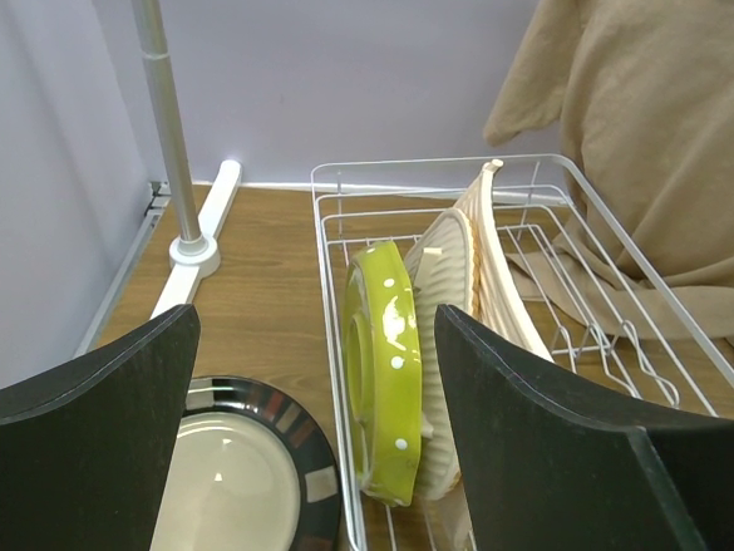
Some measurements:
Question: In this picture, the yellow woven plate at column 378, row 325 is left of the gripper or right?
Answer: right

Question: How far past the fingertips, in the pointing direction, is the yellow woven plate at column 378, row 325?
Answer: Something like 7.6 cm.

